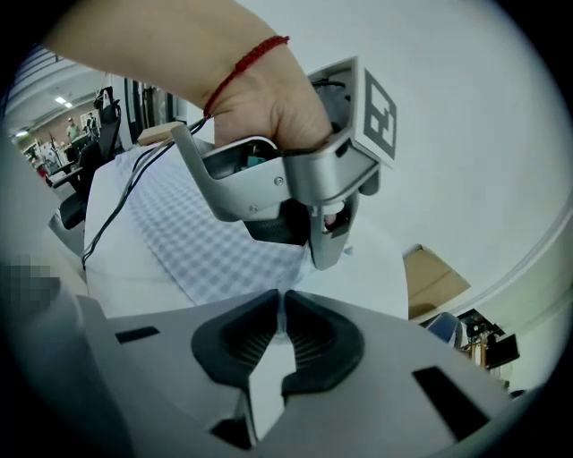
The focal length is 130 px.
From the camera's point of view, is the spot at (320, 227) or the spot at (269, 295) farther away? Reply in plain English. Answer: The spot at (320, 227) is more distant.
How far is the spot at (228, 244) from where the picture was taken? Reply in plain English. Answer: It's about 9.0 inches away.
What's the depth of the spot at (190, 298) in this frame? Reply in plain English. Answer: It's 6.1 inches away.
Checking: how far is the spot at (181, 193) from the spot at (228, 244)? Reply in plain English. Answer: About 8.3 inches.
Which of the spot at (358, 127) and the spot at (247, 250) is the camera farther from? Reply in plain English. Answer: The spot at (247, 250) is the farther one.
